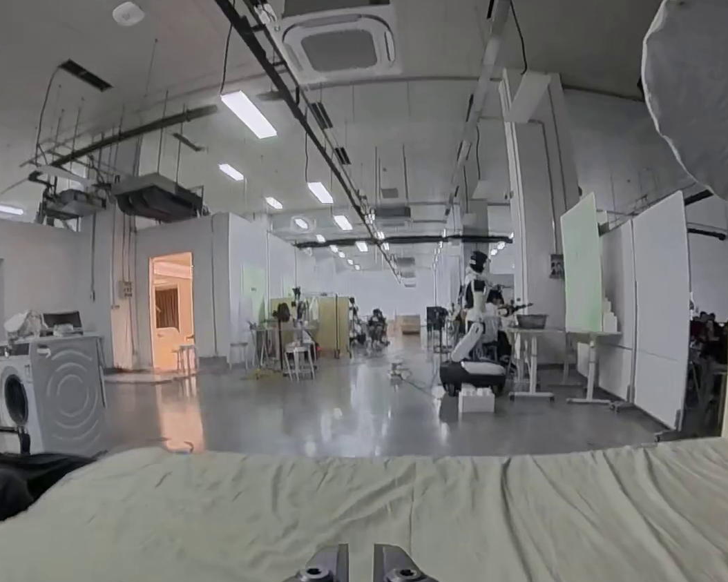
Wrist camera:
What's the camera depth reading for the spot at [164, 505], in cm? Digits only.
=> 67
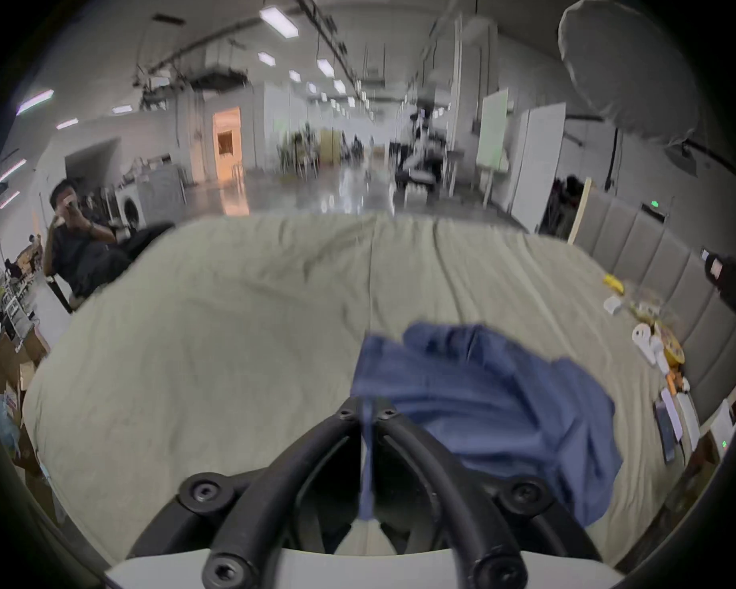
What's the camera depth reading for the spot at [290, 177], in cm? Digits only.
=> 452
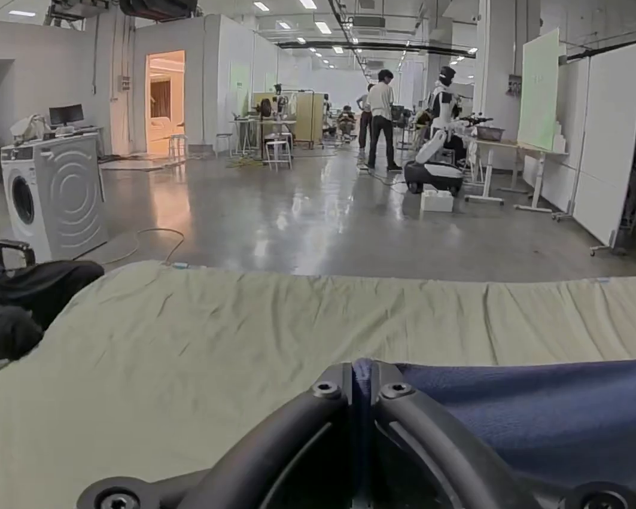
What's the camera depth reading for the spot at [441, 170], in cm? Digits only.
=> 368
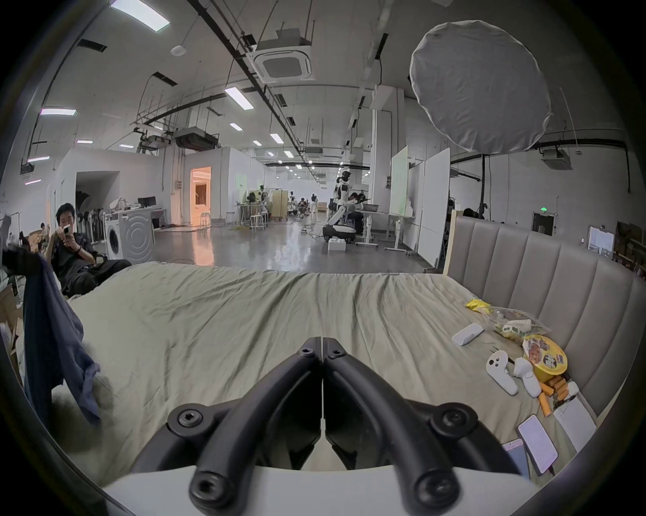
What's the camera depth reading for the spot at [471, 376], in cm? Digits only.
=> 31
